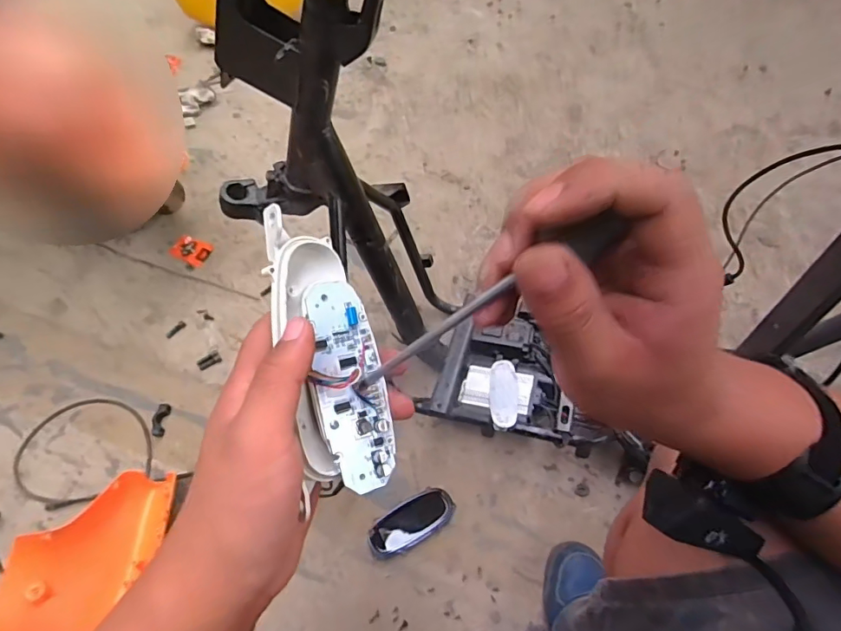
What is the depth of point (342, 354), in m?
0.248
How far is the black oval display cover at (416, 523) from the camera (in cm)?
71.4
